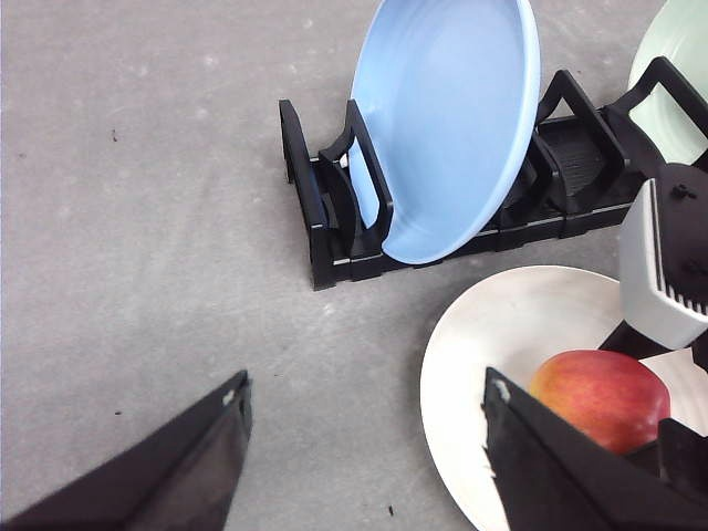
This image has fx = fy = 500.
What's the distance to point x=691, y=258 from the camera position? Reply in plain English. It's roughly 195 millimetres from the lens.
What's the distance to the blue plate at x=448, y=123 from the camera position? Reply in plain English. It's roughly 351 millimetres from the lens.
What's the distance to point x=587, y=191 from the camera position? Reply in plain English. It's roughly 408 millimetres from the lens.
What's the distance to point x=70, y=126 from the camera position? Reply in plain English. It's roughly 453 millimetres from the lens.
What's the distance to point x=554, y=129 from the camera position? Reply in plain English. It's roughly 457 millimetres from the lens.
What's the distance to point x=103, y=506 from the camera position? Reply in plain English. It's roughly 71 millimetres from the lens.
